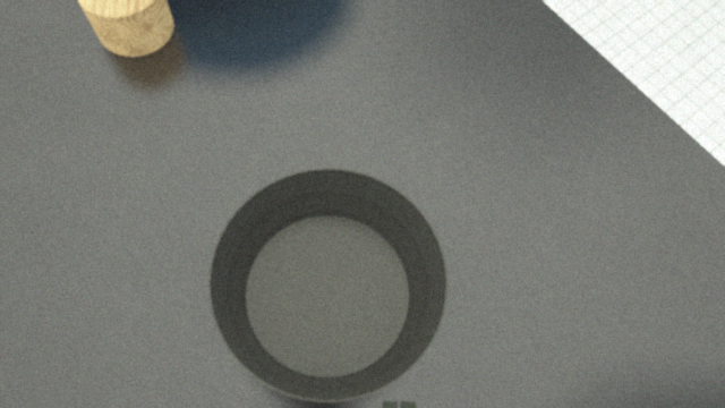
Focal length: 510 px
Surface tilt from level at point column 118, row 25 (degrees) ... 90°
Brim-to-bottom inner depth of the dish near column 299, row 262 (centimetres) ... 3.9 centimeters
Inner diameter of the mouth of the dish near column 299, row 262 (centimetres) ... 12.4 centimeters
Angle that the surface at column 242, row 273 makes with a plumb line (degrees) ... 23°
